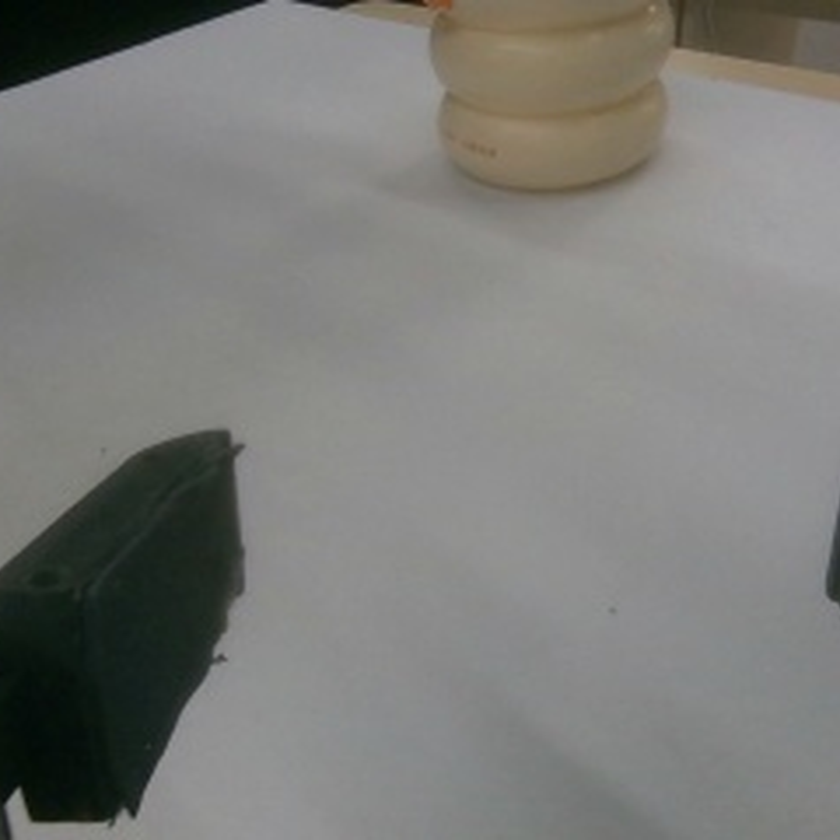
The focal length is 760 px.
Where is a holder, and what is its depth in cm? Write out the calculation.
Location: (558, 96)
Edge pixels: (446, 94), (663, 94)
Size in pixels = 663 − 446 = 217 px
Real size ≈ 9.1 cm
Depth = focal length × real size / size in pixels = 760 × 9.1 / 217 = 31.9 cm
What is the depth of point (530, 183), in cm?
32.7
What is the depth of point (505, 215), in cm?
32.0
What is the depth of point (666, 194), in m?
0.321
